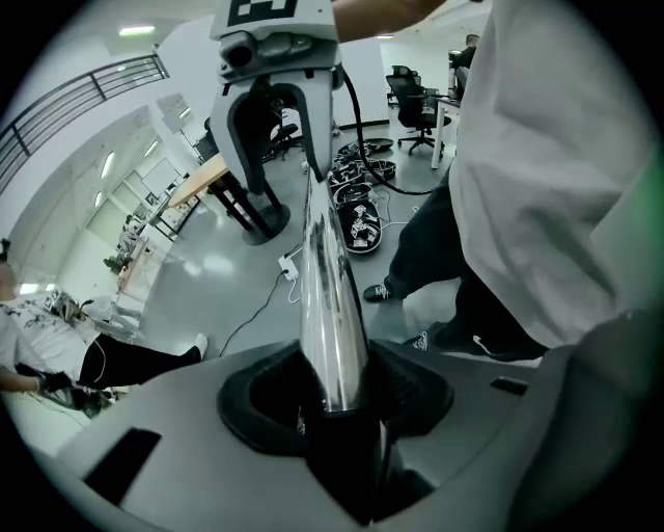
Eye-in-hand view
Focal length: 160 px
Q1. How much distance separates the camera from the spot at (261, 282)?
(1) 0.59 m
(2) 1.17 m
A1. (2)

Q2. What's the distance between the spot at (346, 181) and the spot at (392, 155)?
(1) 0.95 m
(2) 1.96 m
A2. (1)

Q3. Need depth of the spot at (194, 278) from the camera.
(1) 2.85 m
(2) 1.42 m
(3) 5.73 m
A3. (2)

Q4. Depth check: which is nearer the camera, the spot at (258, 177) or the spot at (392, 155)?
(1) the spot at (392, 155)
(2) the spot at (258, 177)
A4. (2)

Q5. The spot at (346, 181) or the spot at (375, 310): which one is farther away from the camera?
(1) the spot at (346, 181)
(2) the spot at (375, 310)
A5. (1)

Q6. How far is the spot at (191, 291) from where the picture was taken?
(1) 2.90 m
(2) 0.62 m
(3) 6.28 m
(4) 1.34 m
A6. (4)

